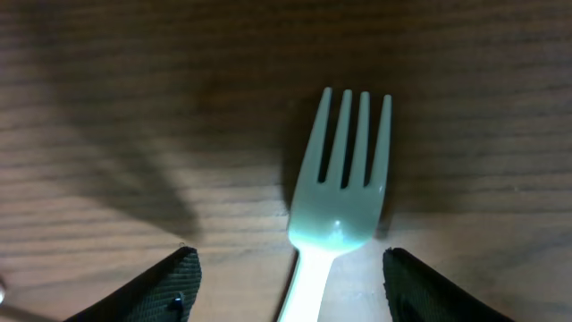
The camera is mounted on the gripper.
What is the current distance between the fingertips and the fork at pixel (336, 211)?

0.031m

